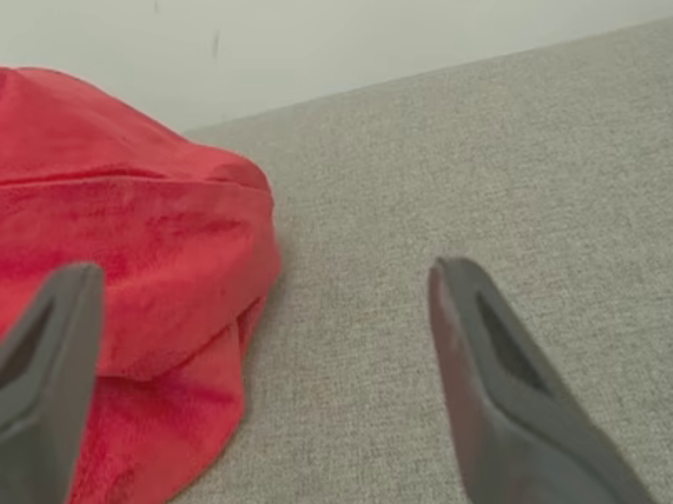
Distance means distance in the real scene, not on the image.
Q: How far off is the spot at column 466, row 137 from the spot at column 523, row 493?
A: roughly 281 millimetres
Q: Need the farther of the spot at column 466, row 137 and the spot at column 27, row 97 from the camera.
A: the spot at column 466, row 137
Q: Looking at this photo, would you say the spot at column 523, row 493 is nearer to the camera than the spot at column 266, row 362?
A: yes
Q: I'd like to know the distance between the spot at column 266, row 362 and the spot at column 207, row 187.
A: roughly 58 millimetres
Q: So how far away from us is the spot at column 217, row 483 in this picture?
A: roughly 218 millimetres
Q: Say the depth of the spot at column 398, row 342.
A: roughly 247 millimetres
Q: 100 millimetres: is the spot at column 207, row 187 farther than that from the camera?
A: yes
